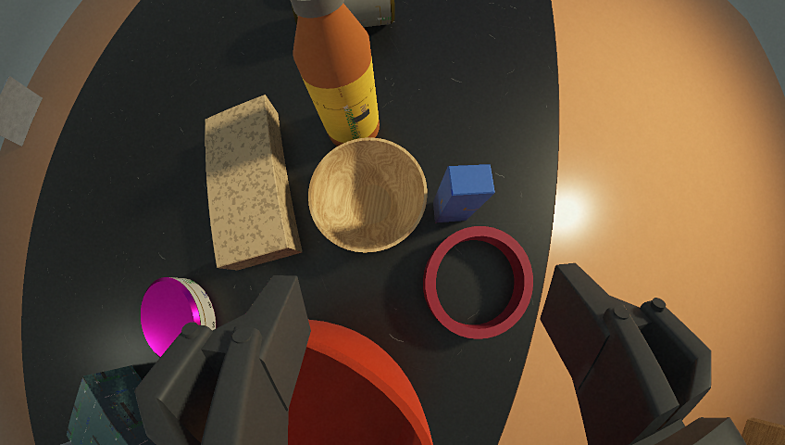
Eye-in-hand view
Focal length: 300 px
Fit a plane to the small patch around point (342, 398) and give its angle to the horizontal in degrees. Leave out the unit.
0
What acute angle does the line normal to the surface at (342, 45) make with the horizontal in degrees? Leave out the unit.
21
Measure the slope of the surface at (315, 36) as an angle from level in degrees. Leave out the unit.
69
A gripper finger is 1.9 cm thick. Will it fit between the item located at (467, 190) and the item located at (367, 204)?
no
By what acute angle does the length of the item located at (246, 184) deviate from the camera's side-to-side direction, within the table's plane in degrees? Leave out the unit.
74
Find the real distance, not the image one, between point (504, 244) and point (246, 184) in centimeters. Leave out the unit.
22.6
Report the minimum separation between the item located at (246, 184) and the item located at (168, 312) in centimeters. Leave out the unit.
4.3
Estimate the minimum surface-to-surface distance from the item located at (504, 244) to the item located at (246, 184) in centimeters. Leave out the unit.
11.0
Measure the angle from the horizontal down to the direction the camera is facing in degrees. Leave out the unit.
79
